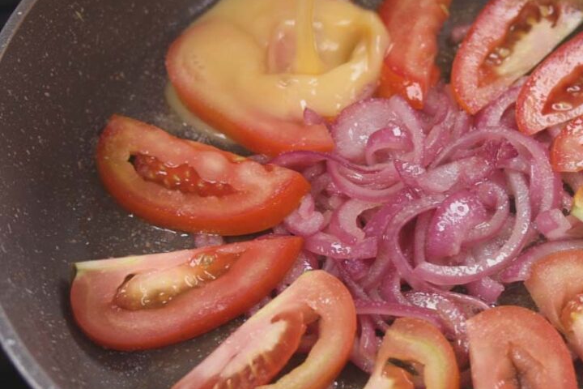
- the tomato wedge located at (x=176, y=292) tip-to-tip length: 0.064m
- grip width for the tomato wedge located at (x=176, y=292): 0.024m
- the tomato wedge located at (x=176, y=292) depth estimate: 0.443m
